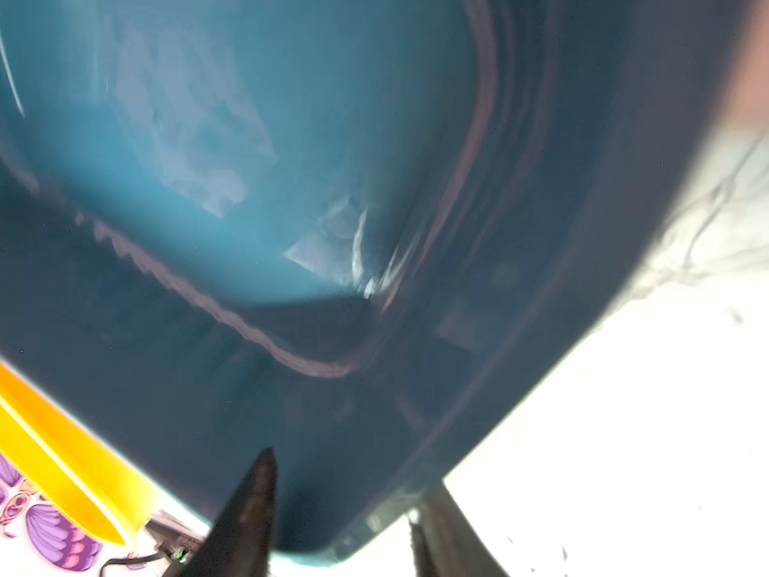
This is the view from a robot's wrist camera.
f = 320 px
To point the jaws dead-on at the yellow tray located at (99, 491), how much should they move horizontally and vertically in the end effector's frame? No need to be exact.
Left: 13 centimeters, down: 8 centimeters.
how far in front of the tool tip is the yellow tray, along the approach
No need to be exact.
About 5 centimeters.
